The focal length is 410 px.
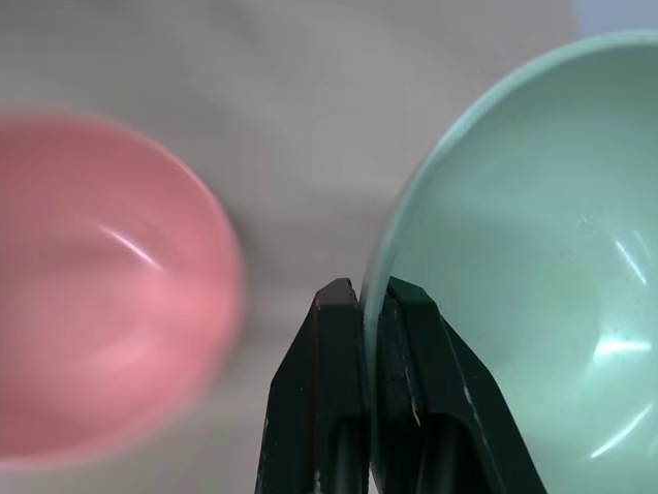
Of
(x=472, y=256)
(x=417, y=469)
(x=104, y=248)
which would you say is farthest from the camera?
(x=104, y=248)

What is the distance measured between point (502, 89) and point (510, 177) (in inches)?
1.93

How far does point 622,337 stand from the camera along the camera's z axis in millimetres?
134

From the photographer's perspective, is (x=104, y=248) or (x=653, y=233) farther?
(x=104, y=248)

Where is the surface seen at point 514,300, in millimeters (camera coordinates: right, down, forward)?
(57, 16, 125)

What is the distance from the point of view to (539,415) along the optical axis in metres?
0.131

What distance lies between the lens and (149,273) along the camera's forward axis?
0.217 m

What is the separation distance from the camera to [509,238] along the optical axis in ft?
0.396

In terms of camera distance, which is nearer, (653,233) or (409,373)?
(409,373)

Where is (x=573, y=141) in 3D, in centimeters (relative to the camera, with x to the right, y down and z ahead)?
(6.9, -3.0, 11.4)

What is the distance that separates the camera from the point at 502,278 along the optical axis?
0.122 meters

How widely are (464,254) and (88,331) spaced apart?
0.602 feet

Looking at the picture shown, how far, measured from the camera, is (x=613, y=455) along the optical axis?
13.2 cm

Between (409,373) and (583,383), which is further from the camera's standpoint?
(583,383)

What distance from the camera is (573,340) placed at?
13.2 centimetres

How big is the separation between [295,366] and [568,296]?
4.04 inches

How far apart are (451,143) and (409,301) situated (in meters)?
0.029

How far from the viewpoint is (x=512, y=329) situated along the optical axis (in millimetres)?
126

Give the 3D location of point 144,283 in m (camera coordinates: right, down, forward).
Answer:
(-0.099, 0.020, 0.215)

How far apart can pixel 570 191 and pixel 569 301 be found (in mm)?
35

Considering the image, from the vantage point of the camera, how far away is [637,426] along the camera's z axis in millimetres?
133

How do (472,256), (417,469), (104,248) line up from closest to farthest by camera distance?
(417,469) → (472,256) → (104,248)
